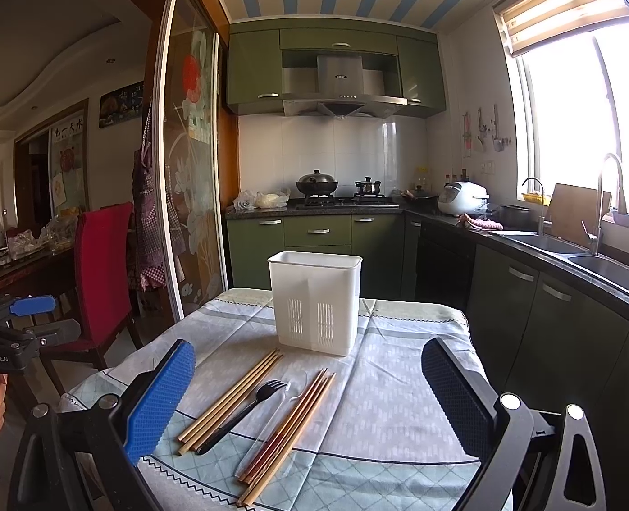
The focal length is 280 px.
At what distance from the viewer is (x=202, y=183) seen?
144.6 cm

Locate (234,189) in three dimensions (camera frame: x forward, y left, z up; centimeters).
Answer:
(220.4, 65.7, 55.4)

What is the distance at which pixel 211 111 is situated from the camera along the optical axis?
1.54 metres

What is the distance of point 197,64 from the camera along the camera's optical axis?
1174mm

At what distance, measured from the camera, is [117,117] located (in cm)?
201.6

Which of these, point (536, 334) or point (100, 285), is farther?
point (100, 285)

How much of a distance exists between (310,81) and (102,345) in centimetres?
242.9

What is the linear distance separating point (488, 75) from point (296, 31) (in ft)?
4.76

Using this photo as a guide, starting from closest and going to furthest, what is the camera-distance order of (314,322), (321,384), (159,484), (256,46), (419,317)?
(159,484), (321,384), (314,322), (419,317), (256,46)

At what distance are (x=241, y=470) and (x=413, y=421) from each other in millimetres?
213

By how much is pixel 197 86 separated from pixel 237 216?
0.92 m

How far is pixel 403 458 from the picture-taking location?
0.763 feet

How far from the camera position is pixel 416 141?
2309 mm

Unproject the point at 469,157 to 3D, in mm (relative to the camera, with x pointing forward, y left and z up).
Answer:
(1785, -1178, 749)

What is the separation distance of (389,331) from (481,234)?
79.6 cm

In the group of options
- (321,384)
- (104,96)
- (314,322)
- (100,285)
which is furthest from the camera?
(104,96)

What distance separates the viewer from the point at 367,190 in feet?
6.94

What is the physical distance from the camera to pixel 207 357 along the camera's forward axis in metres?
0.43

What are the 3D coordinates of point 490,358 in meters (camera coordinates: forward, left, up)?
(0.927, -0.736, -0.415)

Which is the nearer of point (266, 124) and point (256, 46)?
point (256, 46)

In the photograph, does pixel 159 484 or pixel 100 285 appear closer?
pixel 159 484

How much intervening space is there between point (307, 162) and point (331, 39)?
3.619 ft

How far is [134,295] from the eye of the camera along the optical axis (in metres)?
1.95
